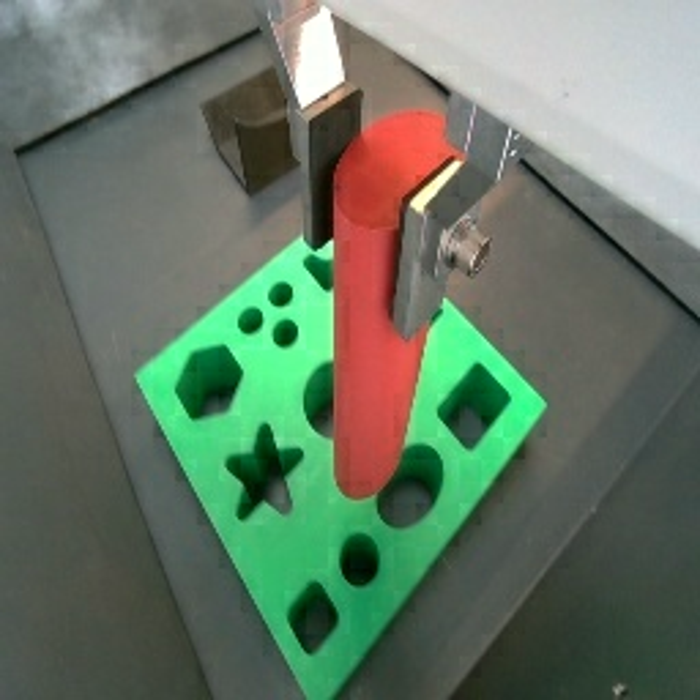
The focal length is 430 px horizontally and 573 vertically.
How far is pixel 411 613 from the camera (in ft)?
1.02

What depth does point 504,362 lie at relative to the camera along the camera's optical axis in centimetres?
34.0

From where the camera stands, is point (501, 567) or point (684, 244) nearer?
point (501, 567)

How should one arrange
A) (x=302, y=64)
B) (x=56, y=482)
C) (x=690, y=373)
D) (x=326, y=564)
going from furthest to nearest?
(x=690, y=373) → (x=56, y=482) → (x=326, y=564) → (x=302, y=64)

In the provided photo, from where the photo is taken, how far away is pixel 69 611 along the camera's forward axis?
26.2 centimetres

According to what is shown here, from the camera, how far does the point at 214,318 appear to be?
1.186ft

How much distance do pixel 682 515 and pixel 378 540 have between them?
0.18 metres

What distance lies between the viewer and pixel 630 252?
1.460 feet

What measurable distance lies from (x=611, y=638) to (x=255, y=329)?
29.9cm

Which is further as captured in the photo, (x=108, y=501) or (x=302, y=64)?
(x=108, y=501)

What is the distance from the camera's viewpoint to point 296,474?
0.30 m

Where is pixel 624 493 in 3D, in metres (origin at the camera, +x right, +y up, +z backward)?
(0.217, -0.081, -0.325)

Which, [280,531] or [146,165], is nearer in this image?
[280,531]

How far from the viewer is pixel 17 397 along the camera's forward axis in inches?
12.78

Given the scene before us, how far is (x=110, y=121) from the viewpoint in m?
0.56

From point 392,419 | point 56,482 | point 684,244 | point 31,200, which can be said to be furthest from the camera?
point 31,200

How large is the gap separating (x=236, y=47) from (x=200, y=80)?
0.244ft

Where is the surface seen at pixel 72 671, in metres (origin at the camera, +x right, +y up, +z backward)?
(-0.155, -0.138, -0.244)

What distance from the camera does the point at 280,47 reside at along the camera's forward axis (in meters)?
0.12

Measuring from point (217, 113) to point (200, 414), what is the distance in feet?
0.97

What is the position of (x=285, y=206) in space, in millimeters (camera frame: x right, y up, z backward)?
(-64, 125, -488)

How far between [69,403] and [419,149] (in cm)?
34.2

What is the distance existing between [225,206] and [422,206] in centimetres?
42.3
